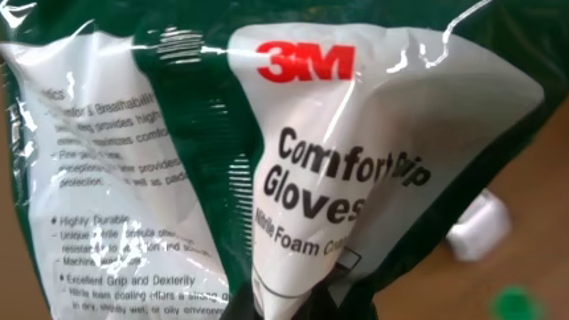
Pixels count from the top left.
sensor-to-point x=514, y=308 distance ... 421 mm
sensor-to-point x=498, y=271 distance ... 607 mm
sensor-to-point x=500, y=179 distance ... 725 mm
